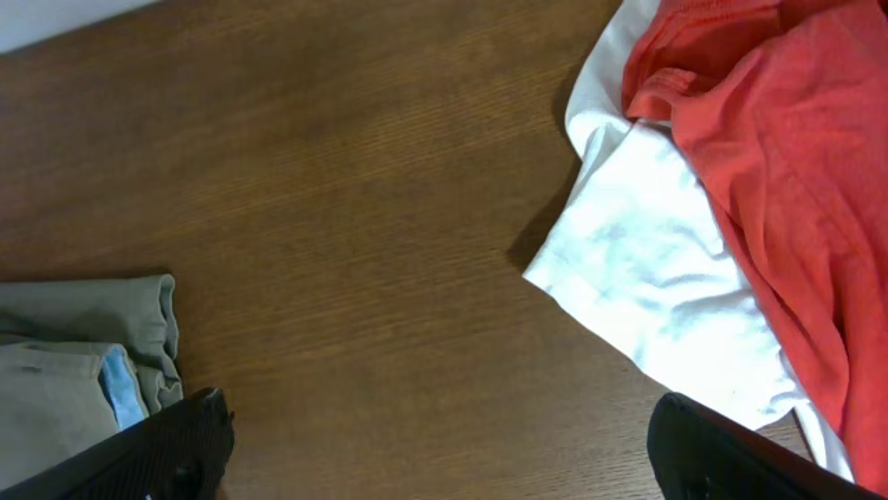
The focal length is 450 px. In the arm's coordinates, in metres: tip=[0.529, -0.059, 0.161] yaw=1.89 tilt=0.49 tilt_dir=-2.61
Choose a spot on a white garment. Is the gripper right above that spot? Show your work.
White garment: at (633, 264)
Spot straight below the gripper: (472, 323)
Error right in the image ≈ 0.085 m
Error up in the image ≈ 0.034 m
Image right, in the arm's axes = (cos(yaw), sin(yaw)) = (cos(1.89), sin(1.89)) = (-0.314, 0.949)
Image up, in the arm's axes = (-sin(yaw), cos(yaw)) = (-0.949, -0.314)
Move = error right · image right + error up · image up = 0.085 · (-0.314, 0.949) + 0.034 · (-0.949, -0.314) = (-0.059, 0.070) m
New position = tip + move = (0.529, -0.059) + (-0.059, 0.070) = (0.470, 0.011) m
Distance to move = √((-0.059)² + 0.070²) = 0.092 m
Lined up (within 0.02 m)? 0.092 ≥ 0.02, so no
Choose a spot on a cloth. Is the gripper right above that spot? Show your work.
Cloth: at (779, 111)
Spot straight below the gripper: (472, 323)
Error right in the image ≈ 0.144 m
Error up in the image ≈ 0.105 m
Image right, in the arm's axes = (cos(yaw), sin(yaw)) = (cos(1.89), sin(1.89)) = (-0.314, 0.949)
Image up, in the arm's axes = (-sin(yaw), cos(yaw)) = (-0.949, -0.314)
Move = error right · image right + error up · image up = 0.144 · (-0.314, 0.949) + 0.105 · (-0.949, -0.314) = (-0.145, 0.104) m
New position = tip + move = (0.529, -0.059) + (-0.145, 0.104) = (0.384, 0.045) m
Distance to move = √((-0.145)² + 0.104²) = 0.178 m
Lined up (within 0.02 m)? 0.178 ≥ 0.02, so no
